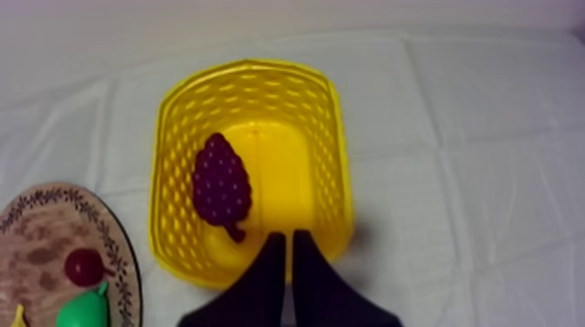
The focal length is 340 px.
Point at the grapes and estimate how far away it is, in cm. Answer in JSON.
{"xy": [221, 183], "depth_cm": 34.2}
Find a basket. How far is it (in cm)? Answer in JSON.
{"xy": [339, 148], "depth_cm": 29.9}
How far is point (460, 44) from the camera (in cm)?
48.7
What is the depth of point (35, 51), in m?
0.371
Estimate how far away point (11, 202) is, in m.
0.367
